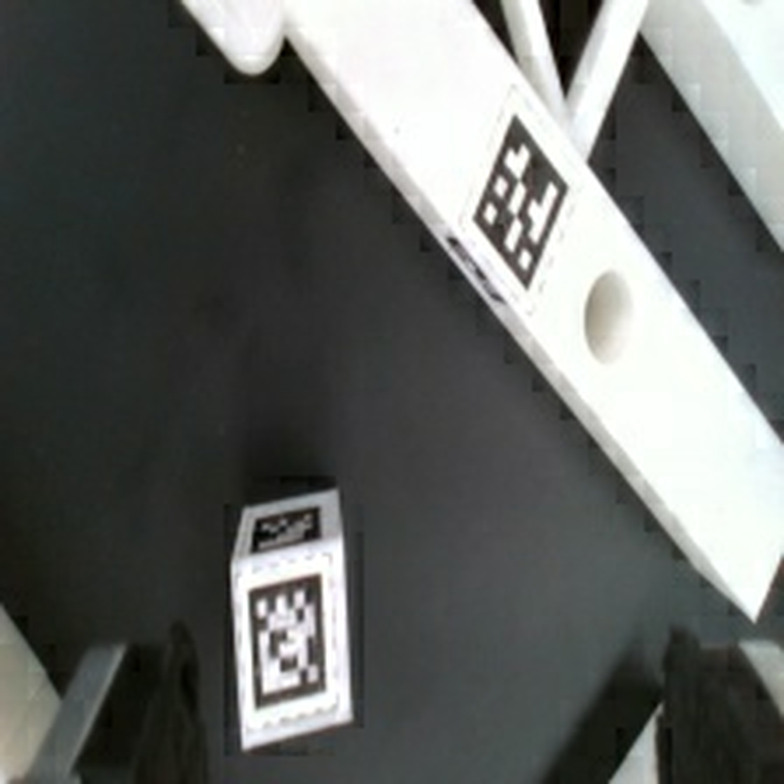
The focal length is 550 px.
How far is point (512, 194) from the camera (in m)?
0.152
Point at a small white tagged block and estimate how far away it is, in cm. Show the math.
Pixel: (288, 558)
Endpoints: (237, 622), (345, 616)
Span in the image = sqrt((345 - 237)^2 + (622 - 616)^2) = 108 px
Actual span: about 2.9 cm
Distance from the camera = focal length * actual span / span in the image = 550 * 2.9 / 108 = 14.8 cm
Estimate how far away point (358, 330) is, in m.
0.178
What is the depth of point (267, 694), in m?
0.153
